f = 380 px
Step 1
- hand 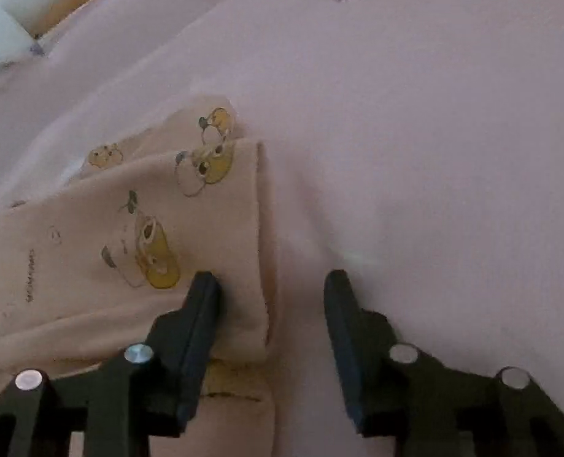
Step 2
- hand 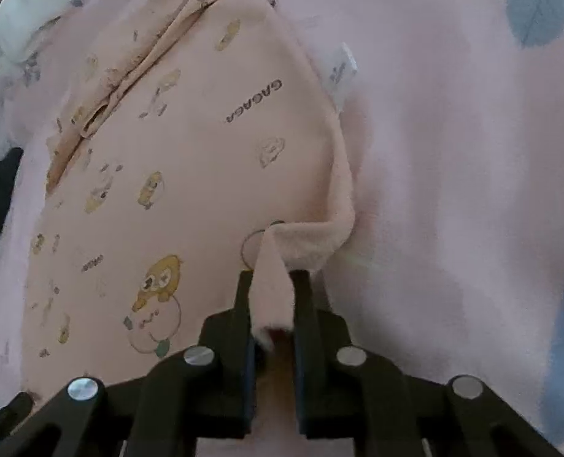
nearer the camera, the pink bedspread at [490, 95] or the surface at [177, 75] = The pink bedspread at [490, 95]
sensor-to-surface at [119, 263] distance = 0.19 m
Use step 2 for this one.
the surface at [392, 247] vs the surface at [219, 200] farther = The surface at [219, 200]
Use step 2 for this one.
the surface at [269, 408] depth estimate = 0.11 m
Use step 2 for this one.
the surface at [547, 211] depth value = 0.07 m
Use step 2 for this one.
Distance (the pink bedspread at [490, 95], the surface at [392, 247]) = 0.05 m
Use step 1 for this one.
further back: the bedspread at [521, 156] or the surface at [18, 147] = The surface at [18, 147]
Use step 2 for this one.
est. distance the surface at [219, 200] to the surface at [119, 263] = 0.08 m
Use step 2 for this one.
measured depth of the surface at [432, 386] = 0.07 m
